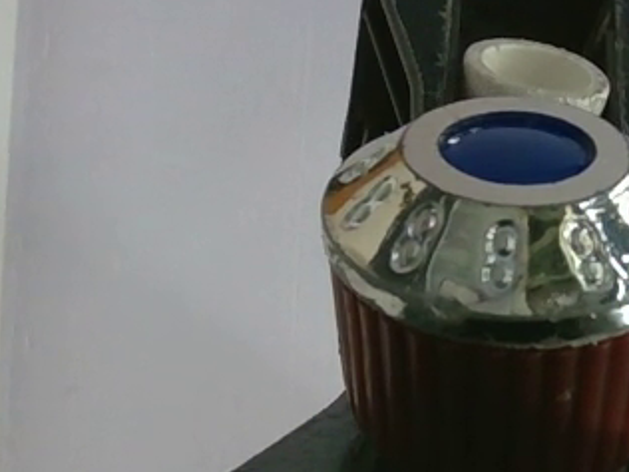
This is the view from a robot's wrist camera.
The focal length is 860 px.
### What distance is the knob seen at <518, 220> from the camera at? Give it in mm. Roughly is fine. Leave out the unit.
75

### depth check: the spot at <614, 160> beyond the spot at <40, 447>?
No.

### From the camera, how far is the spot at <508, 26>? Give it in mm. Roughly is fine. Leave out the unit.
234

